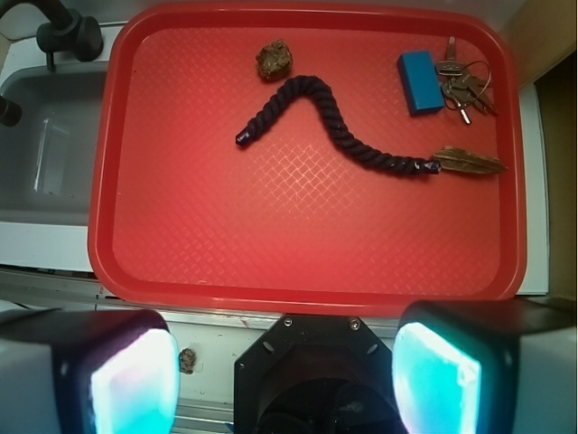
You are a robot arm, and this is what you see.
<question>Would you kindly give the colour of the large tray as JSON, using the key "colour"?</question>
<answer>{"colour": "red"}</answer>
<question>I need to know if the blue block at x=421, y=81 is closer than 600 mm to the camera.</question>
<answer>Yes.</answer>
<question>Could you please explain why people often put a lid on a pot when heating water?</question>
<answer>A lid keeps heat and steam in, so the water boils sooner.</answer>
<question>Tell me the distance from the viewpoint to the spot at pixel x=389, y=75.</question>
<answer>The spot at pixel x=389, y=75 is at a depth of 295 mm.</answer>
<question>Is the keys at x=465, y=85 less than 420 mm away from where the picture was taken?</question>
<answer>Yes.</answer>
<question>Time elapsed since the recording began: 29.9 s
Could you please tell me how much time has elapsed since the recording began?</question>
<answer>29.9 s</answer>
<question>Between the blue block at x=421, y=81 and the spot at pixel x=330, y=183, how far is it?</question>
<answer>As the crow flies, the spot at pixel x=330, y=183 to the blue block at x=421, y=81 is 132 mm.</answer>
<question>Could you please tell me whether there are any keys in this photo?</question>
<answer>Yes, there are.</answer>
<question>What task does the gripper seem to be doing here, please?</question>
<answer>Possibly picking up small objects</answer>
